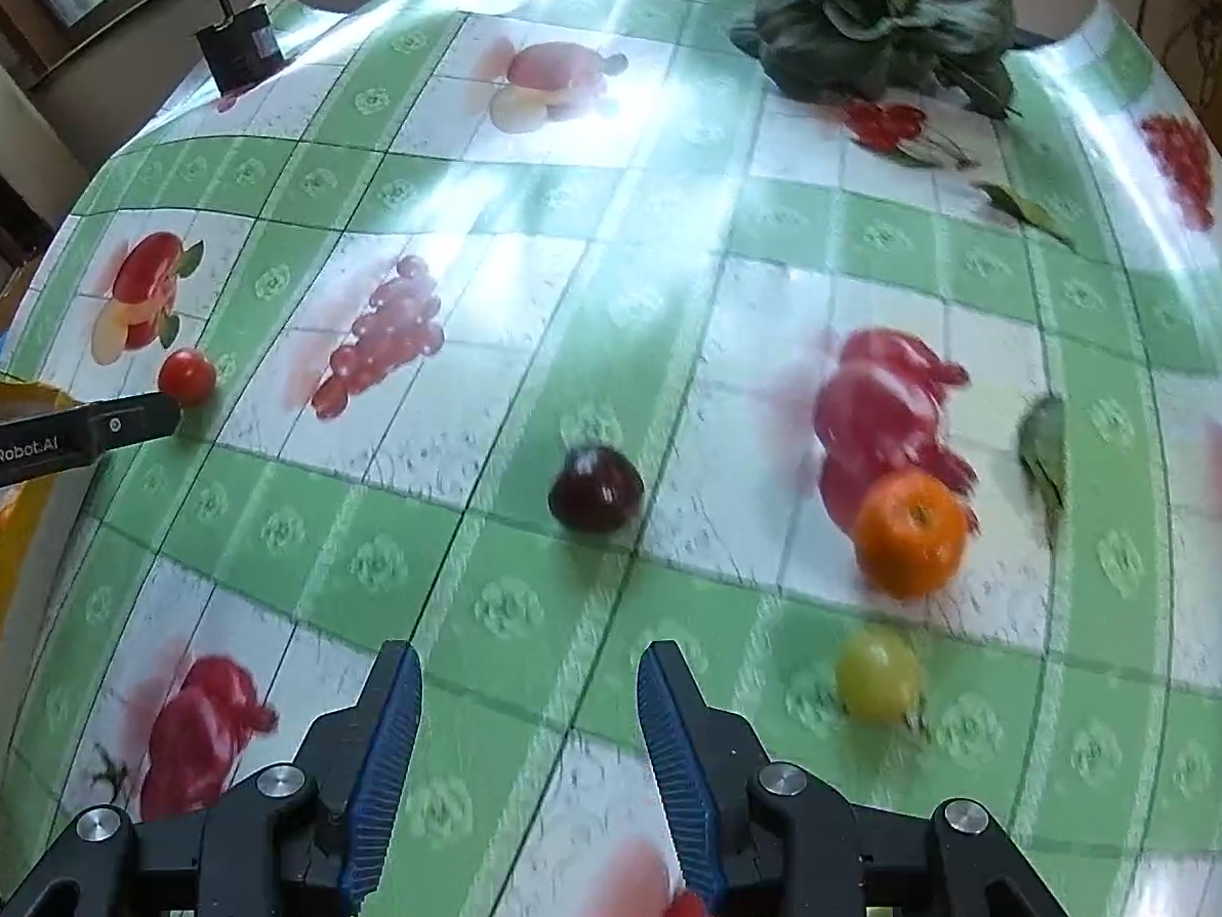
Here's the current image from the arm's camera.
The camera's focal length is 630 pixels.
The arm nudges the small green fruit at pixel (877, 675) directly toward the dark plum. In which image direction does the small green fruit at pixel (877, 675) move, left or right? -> left
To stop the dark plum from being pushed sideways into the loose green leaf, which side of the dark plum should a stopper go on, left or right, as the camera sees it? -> right
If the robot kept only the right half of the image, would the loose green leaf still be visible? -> yes
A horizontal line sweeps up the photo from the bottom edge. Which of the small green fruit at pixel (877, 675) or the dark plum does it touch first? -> the small green fruit
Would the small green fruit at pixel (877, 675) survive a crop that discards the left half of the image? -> yes
